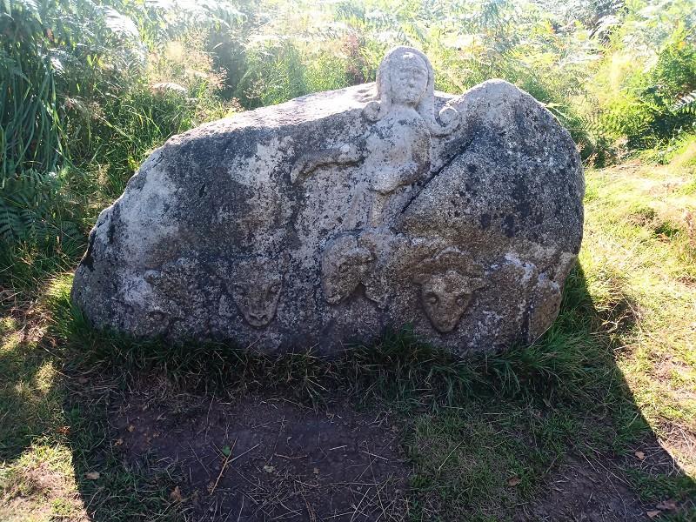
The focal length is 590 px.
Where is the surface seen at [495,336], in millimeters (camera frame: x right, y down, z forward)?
(780, 398, 3131)

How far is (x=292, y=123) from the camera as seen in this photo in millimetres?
2928

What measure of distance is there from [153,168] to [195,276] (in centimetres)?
59

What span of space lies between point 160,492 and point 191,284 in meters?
0.98

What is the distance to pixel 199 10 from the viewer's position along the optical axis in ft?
17.9

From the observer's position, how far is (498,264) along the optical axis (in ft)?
9.90

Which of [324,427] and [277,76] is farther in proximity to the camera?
[277,76]

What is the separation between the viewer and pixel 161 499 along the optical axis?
255 cm

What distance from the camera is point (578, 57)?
20.5 feet

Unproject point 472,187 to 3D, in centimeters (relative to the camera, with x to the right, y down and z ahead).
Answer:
(61, -36, 291)

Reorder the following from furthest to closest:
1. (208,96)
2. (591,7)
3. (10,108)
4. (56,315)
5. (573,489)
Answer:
(591,7) > (208,96) > (10,108) > (56,315) > (573,489)

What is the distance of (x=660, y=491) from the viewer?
2.75 meters

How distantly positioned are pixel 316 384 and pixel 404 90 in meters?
1.54

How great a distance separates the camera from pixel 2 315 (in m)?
3.53

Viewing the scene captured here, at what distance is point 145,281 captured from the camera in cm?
298

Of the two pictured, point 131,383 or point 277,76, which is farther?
point 277,76

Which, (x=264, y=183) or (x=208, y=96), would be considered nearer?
(x=264, y=183)

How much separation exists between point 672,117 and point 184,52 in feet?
15.5

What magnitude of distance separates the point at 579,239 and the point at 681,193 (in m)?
2.36

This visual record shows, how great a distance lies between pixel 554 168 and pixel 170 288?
2.05 metres

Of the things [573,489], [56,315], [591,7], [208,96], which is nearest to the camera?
[573,489]

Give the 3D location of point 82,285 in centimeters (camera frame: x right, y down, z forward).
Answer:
(-140, 13, 312)

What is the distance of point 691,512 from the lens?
103 inches
